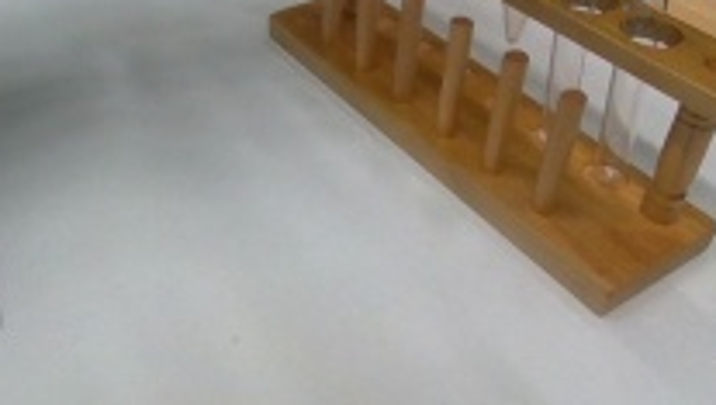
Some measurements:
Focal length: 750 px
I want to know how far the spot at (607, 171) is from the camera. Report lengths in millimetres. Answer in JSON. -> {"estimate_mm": 335}
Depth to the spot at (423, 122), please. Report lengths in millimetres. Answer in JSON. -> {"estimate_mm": 355}
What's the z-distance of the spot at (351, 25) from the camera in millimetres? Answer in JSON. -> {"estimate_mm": 414}
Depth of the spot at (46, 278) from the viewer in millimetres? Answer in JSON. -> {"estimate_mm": 288}
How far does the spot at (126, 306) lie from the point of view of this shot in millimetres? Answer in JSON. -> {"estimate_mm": 282}
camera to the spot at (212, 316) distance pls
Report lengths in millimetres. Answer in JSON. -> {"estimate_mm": 282}
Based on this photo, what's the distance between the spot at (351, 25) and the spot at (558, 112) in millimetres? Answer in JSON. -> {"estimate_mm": 165}
